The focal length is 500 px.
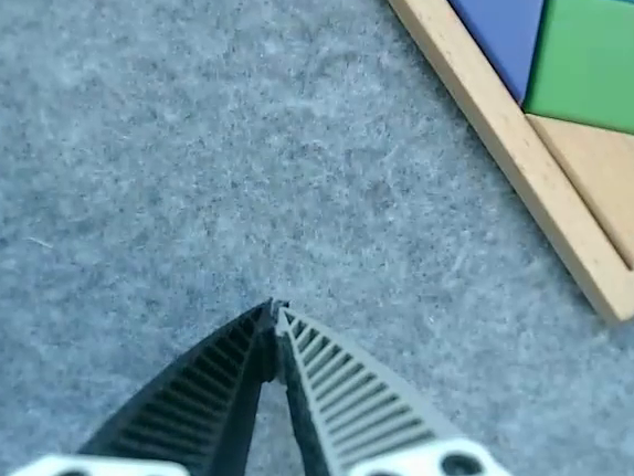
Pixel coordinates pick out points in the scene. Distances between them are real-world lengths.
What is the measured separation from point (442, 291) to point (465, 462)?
63mm

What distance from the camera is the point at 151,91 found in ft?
0.445

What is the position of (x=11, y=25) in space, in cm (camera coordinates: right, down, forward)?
(-8.4, -5.8, 13.6)

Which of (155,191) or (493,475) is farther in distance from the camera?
(155,191)

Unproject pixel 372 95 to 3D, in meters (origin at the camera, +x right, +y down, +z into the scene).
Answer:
(0.015, -0.039, 0.138)

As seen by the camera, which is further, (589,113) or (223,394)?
(589,113)

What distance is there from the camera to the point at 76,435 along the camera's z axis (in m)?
0.126

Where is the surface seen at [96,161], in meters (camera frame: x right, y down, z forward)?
(-0.059, -0.020, 0.133)

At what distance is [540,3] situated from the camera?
0.435 ft

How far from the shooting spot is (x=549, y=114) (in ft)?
0.427

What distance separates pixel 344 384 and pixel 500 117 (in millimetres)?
80

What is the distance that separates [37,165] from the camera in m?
0.133

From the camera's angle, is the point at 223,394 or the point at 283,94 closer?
the point at 223,394

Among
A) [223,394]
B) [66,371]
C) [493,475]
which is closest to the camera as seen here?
[493,475]

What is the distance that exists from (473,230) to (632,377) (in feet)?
0.185

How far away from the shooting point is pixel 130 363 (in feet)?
0.421

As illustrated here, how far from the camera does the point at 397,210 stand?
135mm

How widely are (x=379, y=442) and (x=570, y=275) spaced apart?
8.2cm

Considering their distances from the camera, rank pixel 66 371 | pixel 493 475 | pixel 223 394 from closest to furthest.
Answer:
pixel 493 475
pixel 223 394
pixel 66 371

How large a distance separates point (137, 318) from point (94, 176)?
4.0cm

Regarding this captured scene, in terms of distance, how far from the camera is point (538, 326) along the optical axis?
13.4 centimetres

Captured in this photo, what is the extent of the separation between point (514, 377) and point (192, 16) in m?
0.130

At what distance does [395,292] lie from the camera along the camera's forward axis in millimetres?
133
